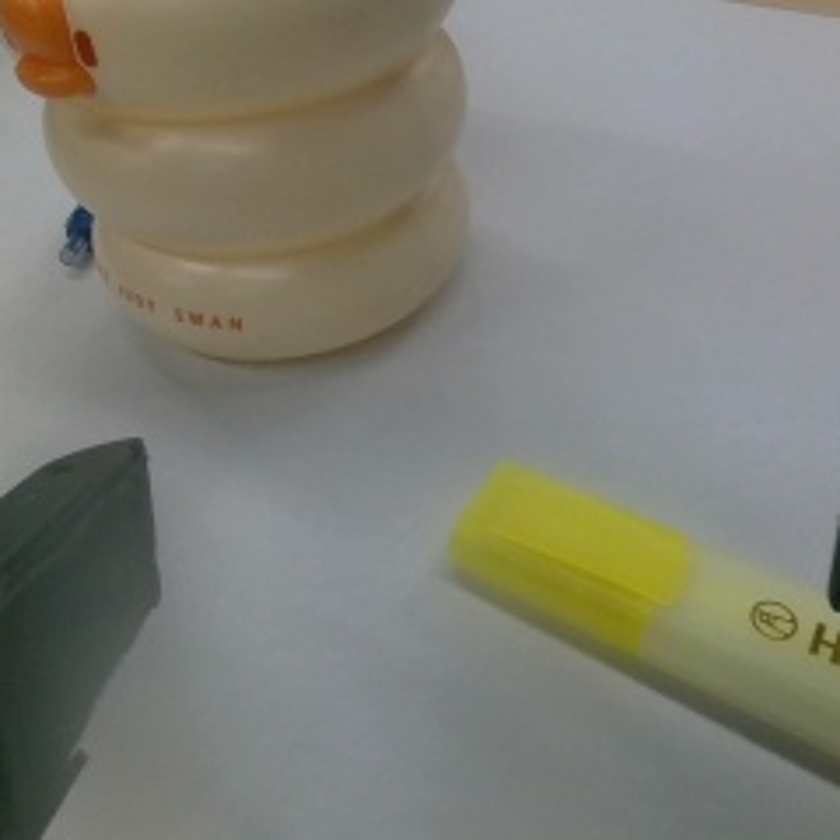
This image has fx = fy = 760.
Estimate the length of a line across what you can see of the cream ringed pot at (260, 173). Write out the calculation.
Actual size ≈ 9.8 cm
Edges: (64, 180), (463, 180)
Size in pixels = 463 − 64 = 399 px
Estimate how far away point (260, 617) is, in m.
0.148
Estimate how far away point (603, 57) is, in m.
0.316
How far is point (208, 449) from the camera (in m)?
0.179
